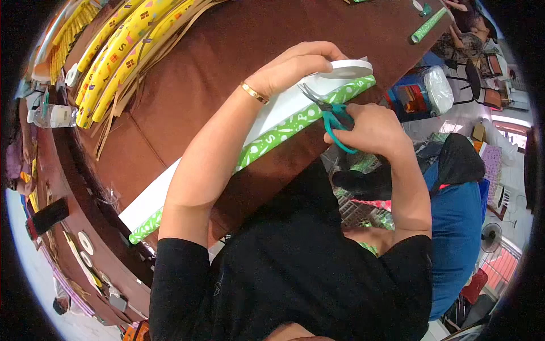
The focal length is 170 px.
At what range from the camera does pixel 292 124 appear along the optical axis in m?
0.287

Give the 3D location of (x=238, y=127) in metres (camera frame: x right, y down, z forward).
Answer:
(-0.044, -0.055, 0.216)

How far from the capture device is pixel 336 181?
1.137 m

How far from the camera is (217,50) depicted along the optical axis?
0.905 ft

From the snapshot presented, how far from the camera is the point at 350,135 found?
239 mm

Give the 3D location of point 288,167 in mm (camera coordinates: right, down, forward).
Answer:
(31, -5, 331)

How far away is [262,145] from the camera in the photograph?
29.0cm

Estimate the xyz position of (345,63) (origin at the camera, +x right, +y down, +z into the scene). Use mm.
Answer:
(92, -132, 173)

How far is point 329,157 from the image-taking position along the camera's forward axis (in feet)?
3.672

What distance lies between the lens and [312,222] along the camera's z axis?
0.391m

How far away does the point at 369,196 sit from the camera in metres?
1.165

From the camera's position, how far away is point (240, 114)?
20.8cm
